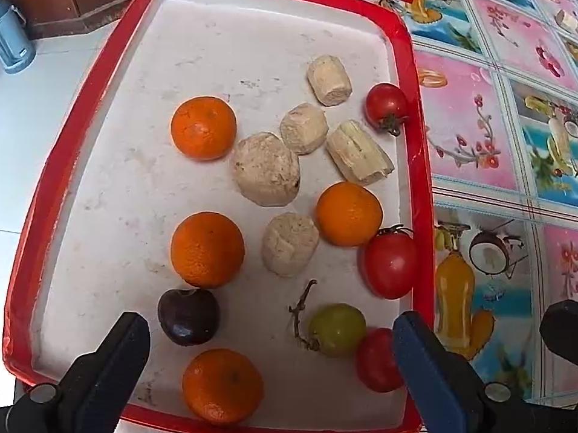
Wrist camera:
Prompt: If the camera pans left, will the dark fruit near (189, 314) drift toward the middle of the frame?
1: yes 2: no
Response: 1

Prompt: If I tell a helper to swap the green fruit near (337, 328) with the dark fruit near (189, 314), in which direction would they carry the dark fruit near (189, 314) across the image, left or right?
1: right 2: left
Response: 1

Prompt: If the image were displayed upside down on a monitor, which of the green fruit near (337, 328) or the beige chunk near (263, 165) would a viewer see further up the screen?
1: the beige chunk 2: the green fruit
Response: 2

